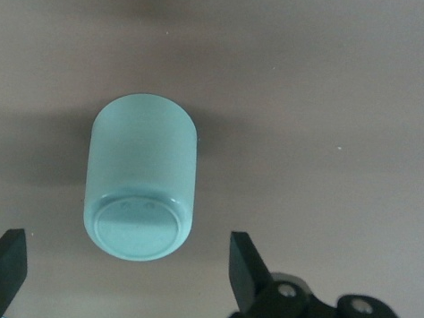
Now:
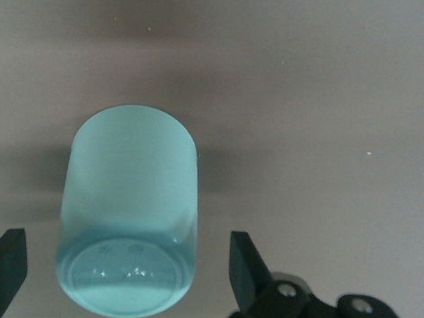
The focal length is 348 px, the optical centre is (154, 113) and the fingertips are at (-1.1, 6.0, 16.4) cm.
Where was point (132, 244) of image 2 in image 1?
[146, 202]
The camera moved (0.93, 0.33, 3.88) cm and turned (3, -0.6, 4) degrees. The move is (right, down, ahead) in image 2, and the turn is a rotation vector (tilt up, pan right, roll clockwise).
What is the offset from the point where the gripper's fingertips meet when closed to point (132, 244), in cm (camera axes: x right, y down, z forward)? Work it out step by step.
Match in image 1: (146, 202)
Lens distortion: small
With the camera's turn undone = (146, 202) rotated by (-3, 0.6, -4) degrees = (157, 222)
Parallax in x = 157 - 132 = 25 px
Pixels from centre = 157 - 154 = 3 px
Depth = (focal length * move right - pixels from centre * move ahead) / parallax = (348 * 0.93 - 3 * 3.88) / 25 = (323.64 - 11.64) / 25 = 312 / 25 = 12.5 cm
Right of the camera = (x - centre x) * depth / focal length = (132 - 154) * 12.5 / 348 = -0.8 cm
Down from the camera = (y - centre y) * depth / focal length = (244 - 113) * 12.5 / 348 = 4.7 cm
From the fingertips = (right, down, depth) - fingertips = (-0.8, 4.7, 12.5) - (-1.1, 6.0, 16.4) = (0.3, -1.3, -3.9) cm
Would the fingertips close on that exact spot? maybe
